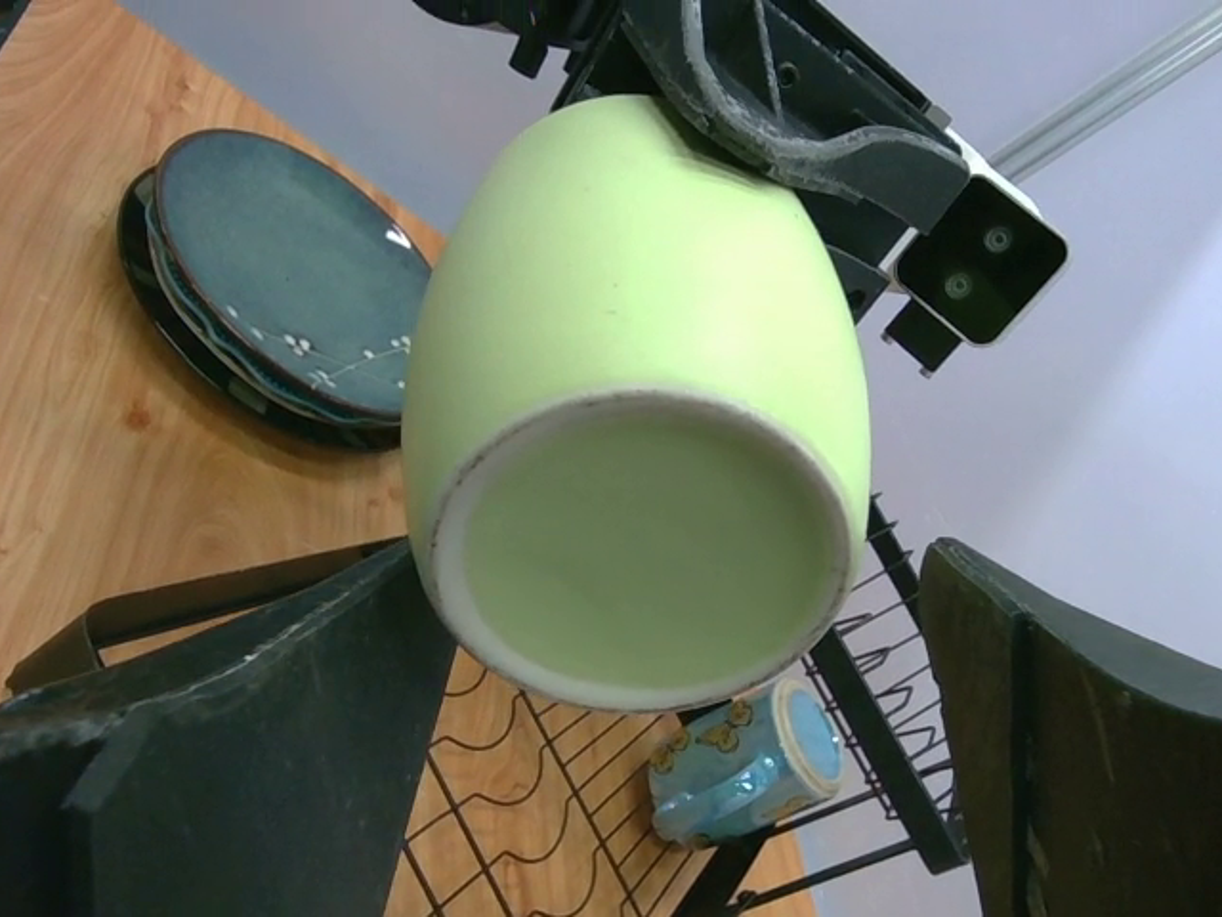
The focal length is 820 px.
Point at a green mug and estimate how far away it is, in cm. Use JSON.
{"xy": [638, 425], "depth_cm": 9.6}
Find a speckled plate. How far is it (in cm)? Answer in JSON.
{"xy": [300, 266], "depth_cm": 52.6}
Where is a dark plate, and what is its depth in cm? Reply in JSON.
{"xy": [375, 440], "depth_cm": 52.6}
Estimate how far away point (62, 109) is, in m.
0.487
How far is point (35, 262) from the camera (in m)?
0.423
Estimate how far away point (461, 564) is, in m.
0.105
